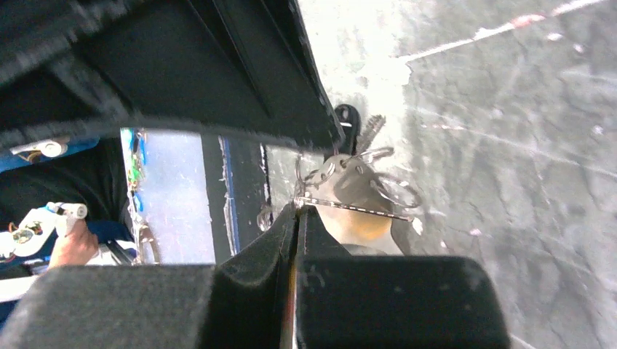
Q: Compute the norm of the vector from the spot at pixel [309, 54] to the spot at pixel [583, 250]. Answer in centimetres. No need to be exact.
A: 12 cm
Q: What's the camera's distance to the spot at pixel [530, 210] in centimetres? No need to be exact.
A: 12 cm
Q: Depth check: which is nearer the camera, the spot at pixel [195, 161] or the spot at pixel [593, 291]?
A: the spot at pixel [593, 291]
